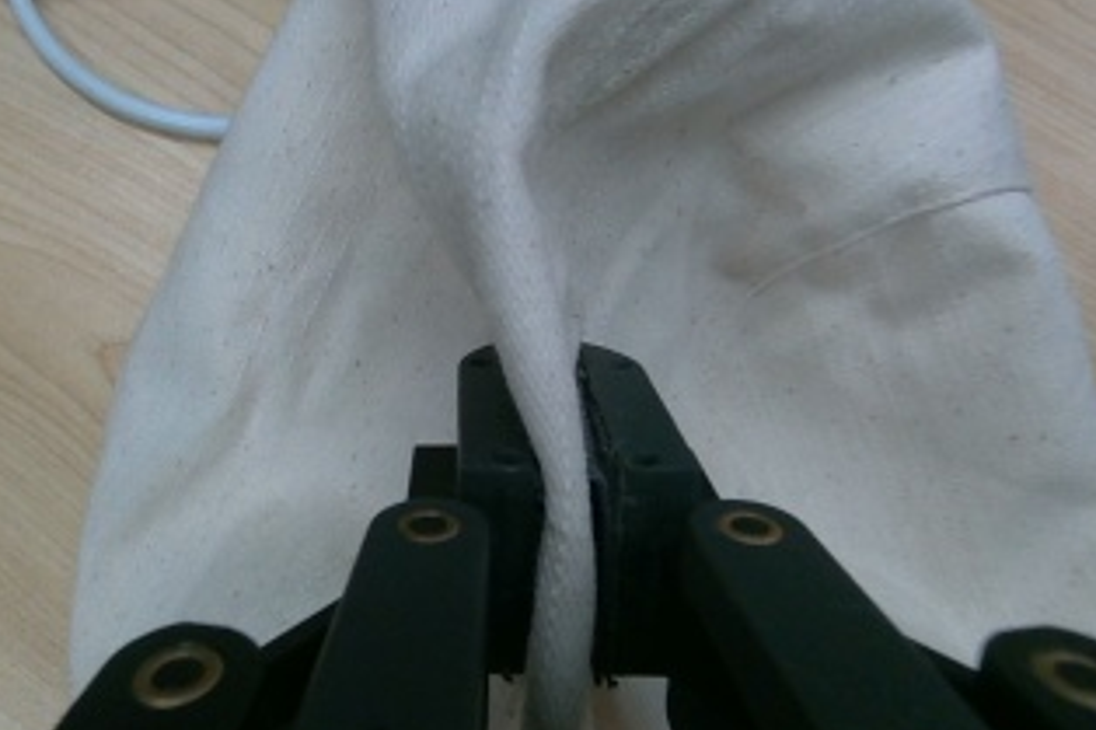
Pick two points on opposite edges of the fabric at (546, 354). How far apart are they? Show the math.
Real span ≈ 17.7 cm
Edges: (130, 354), (1083, 354)
Span in pixels = 1083 - 130 = 953 px
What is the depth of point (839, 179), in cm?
13.2
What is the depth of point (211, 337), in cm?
14.2
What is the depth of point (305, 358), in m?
0.15
